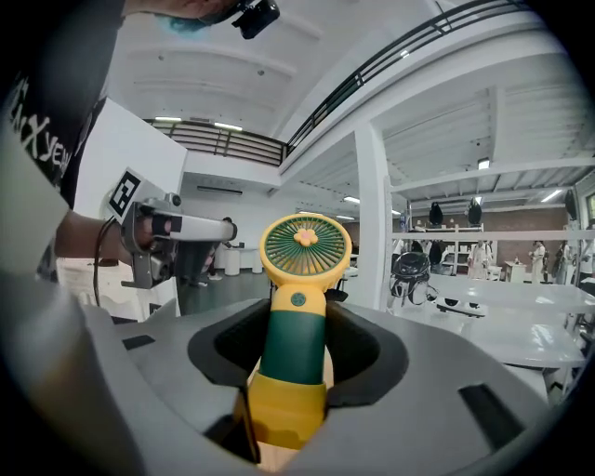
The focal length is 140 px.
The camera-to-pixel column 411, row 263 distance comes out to 3.4 feet.
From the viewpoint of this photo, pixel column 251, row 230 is 14.2 feet away.
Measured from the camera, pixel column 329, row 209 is 19.5 feet away.
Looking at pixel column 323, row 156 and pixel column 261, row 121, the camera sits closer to pixel column 323, row 156.
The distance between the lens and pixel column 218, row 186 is 12.2 feet.
